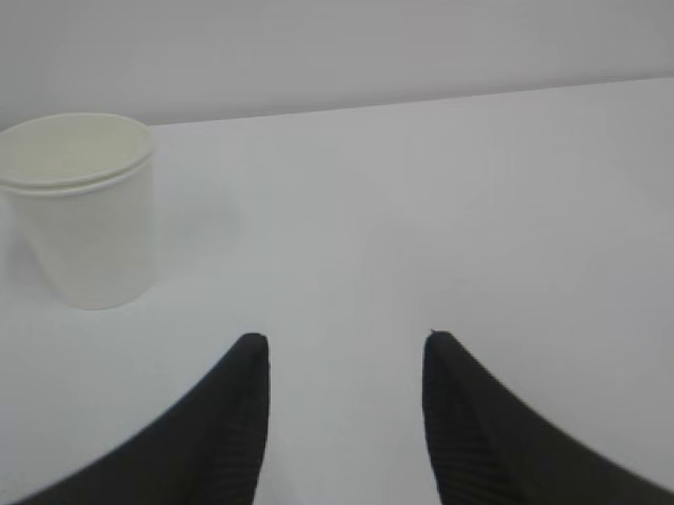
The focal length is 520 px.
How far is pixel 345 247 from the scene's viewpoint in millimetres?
334

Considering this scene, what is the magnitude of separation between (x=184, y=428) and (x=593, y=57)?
0.66 metres

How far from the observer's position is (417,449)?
0.735ft

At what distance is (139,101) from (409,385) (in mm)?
353

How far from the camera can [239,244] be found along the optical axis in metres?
0.33

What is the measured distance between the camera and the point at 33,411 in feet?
0.74

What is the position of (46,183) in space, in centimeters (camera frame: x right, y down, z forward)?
(-12.4, -2.2, 22.4)

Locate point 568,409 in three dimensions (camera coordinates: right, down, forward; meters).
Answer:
(0.109, 0.083, 0.247)

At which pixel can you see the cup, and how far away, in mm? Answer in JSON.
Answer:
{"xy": [82, 208], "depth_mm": 235}

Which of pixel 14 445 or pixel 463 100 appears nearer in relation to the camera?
pixel 14 445

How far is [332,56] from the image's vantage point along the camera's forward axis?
0.49 meters

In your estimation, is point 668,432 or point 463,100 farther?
point 463,100

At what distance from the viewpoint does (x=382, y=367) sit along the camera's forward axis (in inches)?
10.18

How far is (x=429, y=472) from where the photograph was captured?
0.22m

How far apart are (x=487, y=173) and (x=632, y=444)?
9.52 inches

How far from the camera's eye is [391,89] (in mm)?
543

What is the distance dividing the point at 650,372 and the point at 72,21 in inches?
17.94

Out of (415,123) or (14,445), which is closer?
(14,445)
